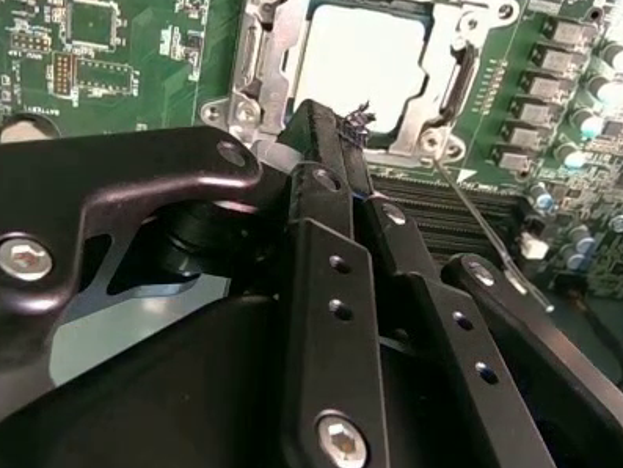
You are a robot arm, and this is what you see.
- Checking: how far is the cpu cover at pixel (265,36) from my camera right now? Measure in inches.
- It's about 8in away.
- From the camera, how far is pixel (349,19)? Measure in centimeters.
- Pixel (349,19) sits about 20cm away.
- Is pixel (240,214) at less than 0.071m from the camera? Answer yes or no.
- no
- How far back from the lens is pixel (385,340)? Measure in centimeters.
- 10cm or so.
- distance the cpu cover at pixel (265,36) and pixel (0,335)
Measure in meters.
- About 0.16m.
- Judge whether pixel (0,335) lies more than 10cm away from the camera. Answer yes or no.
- no
